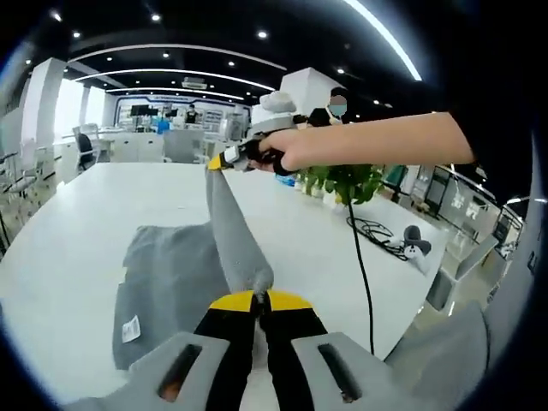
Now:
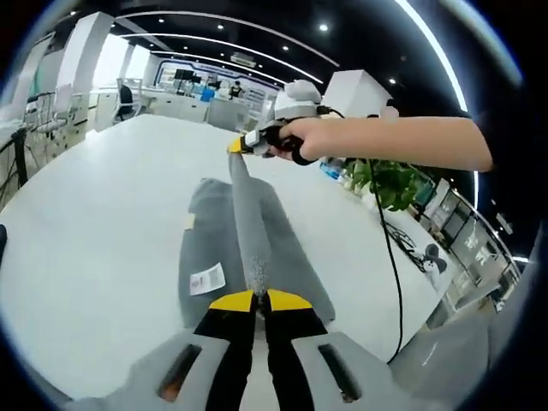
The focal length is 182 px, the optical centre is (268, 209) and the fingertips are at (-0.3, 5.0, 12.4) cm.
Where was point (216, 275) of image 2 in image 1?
[136, 325]
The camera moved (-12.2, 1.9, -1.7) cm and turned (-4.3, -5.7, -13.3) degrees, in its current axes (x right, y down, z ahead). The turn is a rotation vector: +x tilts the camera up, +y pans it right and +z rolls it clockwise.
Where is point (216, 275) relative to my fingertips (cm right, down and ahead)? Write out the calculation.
Match in image 1: (136, 325)
Lens distortion: too large to triangulate
Depth ≈ 19.9 cm
Right of the camera ≈ -6.1 cm
Down from the camera ≈ 7.8 cm
Offset = (right, down, depth) - fingertips = (-6.1, 7.8, 19.9) - (-0.3, 5.0, 12.4) = (-5.8, 2.8, 7.5) cm
If I closed now, would that point be between the fingertips? no
